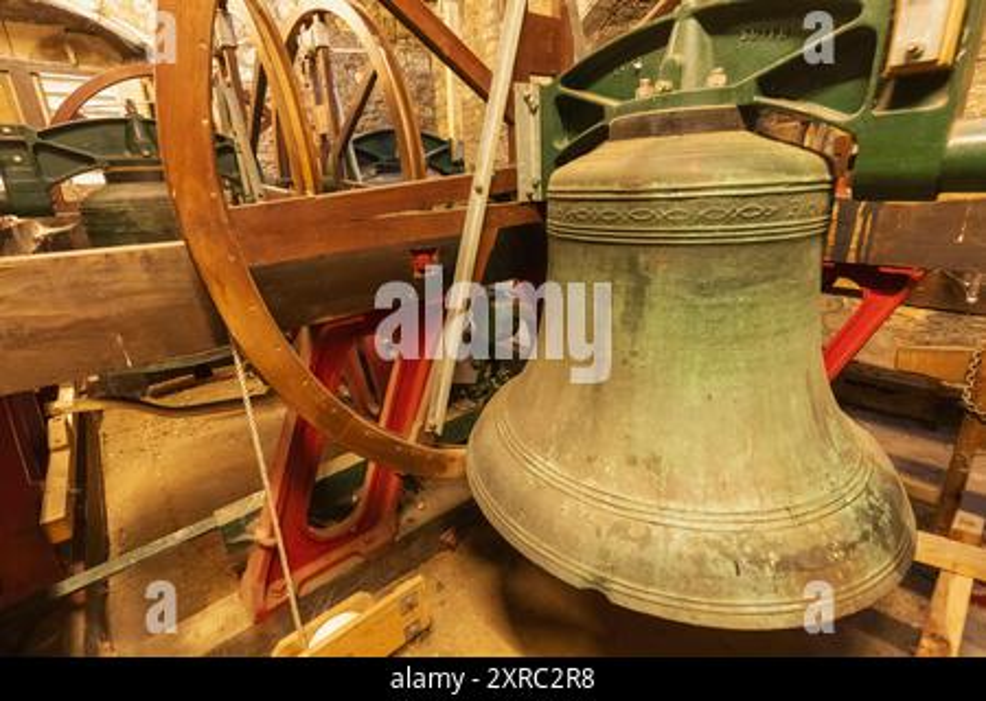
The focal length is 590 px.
1. I'd like the distance from the camera to the rope. (Unit: inches) Answer in a sentence.
The camera is 53.2 in from the rope.
2. dist the large bronze bell at (697, 393) to the rope at (270, 496)? (Unit: inches) Tell me briefly.
Best guess: 38.0 in.
